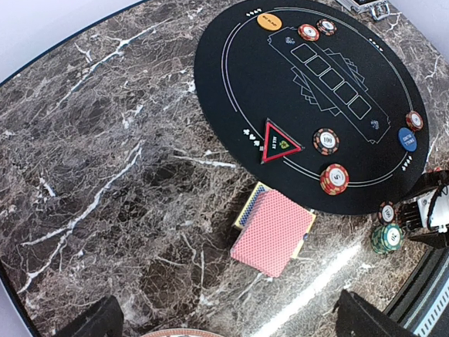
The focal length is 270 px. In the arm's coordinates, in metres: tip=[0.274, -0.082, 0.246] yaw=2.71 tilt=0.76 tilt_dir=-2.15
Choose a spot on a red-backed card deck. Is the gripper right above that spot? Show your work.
Red-backed card deck: at (277, 225)
Spot straight below the gripper: (202, 277)
Error right in the picture ≈ 0.087 m
Error up in the picture ≈ 0.061 m
Picture right, in the arm's axes = (cos(yaw), sin(yaw)) = (cos(2.71), sin(2.71)) = (-0.908, 0.418)
Picture up, in the arm's axes = (-sin(yaw), cos(yaw)) = (-0.418, -0.908)
Move = error right × picture right + error up × picture up = 0.087 × (-0.908, 0.418) + 0.061 × (-0.418, -0.908) = (-0.104, -0.019) m
Goal = tip + move = (0.274, -0.082) + (-0.104, -0.019) = (0.170, -0.101) m
Distance to move = √((-0.104)² + (-0.019)²) = 0.106 m
Lined up (within 0.02 m)? 0.106 ≥ 0.02, so no
